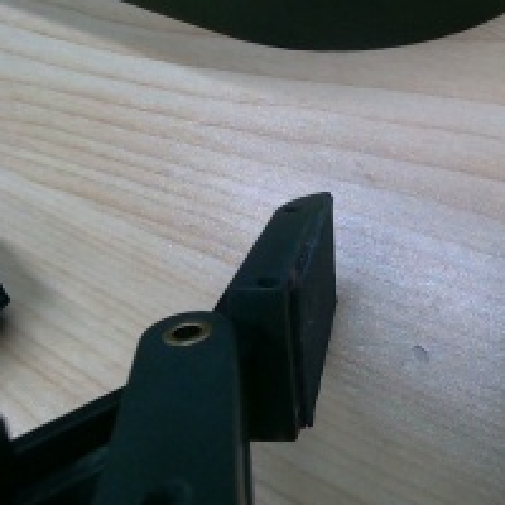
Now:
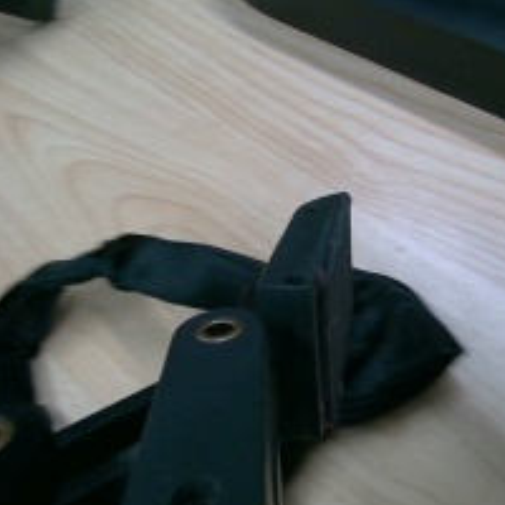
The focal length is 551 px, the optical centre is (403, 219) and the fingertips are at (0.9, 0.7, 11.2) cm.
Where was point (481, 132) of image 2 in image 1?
[109, 25]
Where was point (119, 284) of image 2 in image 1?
out of view
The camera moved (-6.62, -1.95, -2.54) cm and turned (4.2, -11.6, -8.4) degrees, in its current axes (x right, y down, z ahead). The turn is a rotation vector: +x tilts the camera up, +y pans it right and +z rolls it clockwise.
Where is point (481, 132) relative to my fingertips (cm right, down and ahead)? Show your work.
Match in image 1: (109, 25)
Lens distortion: small
Corrected for the turn = (109, 25) rotated by (-4.2, 11.6, 8.4) degrees = (269, 53)
Parallax in x = 269 - 481 = -212 px
Pixels from centre = 269 - 403 = -134 px
Depth = (focal length * move right - pixels from centre * move ahead) / parallax = (551 * (-6.62) - (-134) * (-2.54)) / (-212) = (-3647.62 - 340.36) / (-212) = -3987.98 / (-212) = 18.8 cm
Right of the camera = (x - centre x) * depth / focal length = (481 - 403) * 18.8 / 551 = 2.7 cm
Down from the camera = (y - centre y) * depth / focal length = (132 - 219) * 18.8 / 551 = -3.0 cm
From the fingertips = (right, down, depth) - fingertips = (2.7, -3.0, 18.8) - (0.9, 0.7, 11.2) = (1.8, -3.7, 7.6) cm
Between the fingers? no
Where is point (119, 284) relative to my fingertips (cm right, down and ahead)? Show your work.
Match in image 1: out of view, so can't triangulate
Depth ~ 15.3 cm
Right of the camera = (x - centre x) * depth / focal length = (119 - 403) * 15.3 / 551 = -7.9 cm
Down from the camera = (y - centre y) * depth / focal length = (284 - 219) * 15.3 / 551 = 1.8 cm
From the fingertips = (right, down, depth) - fingertips = (-7.9, 1.8, 15.3) - (0.9, 0.7, 11.2) = (-8.8, 1.1, 4.1) cm
Between the fingers? no
